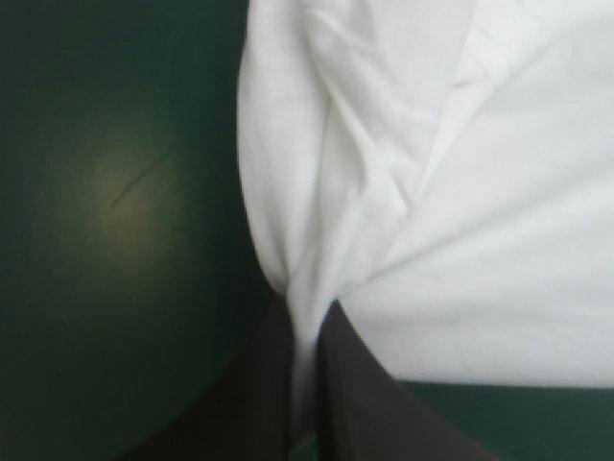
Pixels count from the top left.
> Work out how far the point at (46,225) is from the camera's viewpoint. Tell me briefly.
The point at (46,225) sits about 14.7cm away.
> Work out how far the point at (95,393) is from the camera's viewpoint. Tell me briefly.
The point at (95,393) sits about 15.2cm away.
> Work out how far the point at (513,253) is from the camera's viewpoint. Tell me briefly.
The point at (513,253) sits about 13.1cm away.
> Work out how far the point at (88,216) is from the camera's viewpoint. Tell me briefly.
The point at (88,216) sits about 14.6cm away.
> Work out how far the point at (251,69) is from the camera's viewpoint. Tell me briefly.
The point at (251,69) sits about 12.2cm away.
